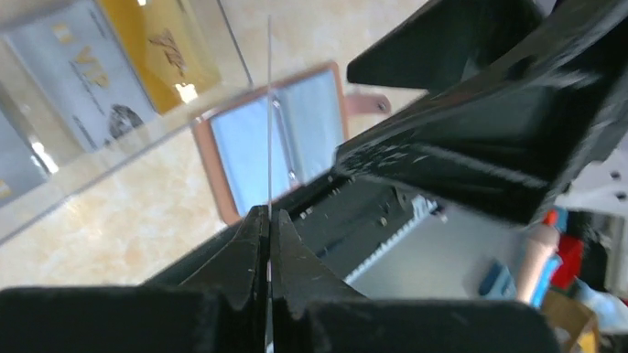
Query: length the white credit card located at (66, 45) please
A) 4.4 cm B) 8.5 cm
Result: B
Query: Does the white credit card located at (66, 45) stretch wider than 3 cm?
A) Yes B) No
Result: A
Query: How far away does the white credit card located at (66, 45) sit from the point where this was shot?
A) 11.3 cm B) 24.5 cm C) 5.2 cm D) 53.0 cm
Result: B
